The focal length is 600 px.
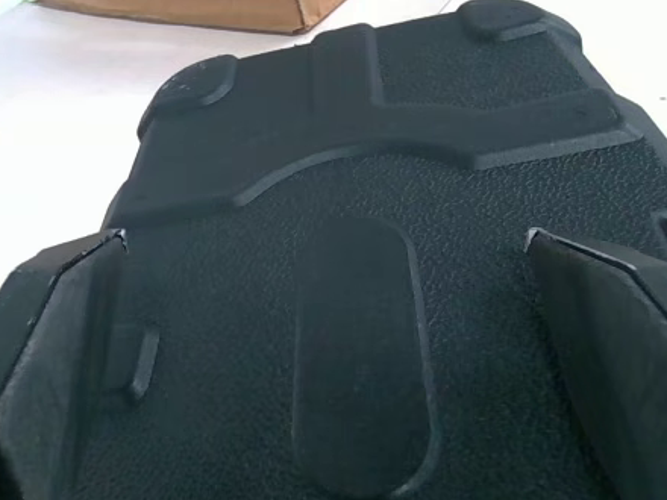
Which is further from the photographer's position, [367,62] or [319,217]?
[367,62]

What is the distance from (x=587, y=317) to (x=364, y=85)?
83mm

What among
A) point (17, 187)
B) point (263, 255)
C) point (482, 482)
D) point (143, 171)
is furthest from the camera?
point (17, 187)

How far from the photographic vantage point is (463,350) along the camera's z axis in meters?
0.092

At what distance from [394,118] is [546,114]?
0.031 metres

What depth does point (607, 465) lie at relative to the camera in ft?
0.261

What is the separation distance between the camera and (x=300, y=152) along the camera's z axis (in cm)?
13.1

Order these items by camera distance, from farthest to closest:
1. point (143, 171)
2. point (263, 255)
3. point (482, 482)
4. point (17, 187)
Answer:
1. point (17, 187)
2. point (143, 171)
3. point (263, 255)
4. point (482, 482)

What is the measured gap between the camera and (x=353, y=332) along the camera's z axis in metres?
0.097

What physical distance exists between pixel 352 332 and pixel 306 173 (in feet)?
0.143

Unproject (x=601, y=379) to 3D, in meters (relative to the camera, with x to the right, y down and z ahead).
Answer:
(0.034, 0.017, 0.081)

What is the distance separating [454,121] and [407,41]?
4.3 cm

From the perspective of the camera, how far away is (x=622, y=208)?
10.6 centimetres

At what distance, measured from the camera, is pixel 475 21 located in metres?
0.154

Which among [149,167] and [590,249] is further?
[149,167]

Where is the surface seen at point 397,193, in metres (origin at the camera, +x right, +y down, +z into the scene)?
(0.012, -0.011, 0.118)

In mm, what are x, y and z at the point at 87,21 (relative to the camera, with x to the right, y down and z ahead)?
(-160, -149, 370)

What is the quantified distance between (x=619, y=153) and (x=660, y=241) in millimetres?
21

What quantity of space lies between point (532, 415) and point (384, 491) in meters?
0.023

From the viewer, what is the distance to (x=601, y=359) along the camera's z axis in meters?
0.081

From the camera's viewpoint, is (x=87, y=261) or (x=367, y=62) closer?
(x=87, y=261)

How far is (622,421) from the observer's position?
0.252 ft

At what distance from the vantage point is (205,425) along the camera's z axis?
9.2cm
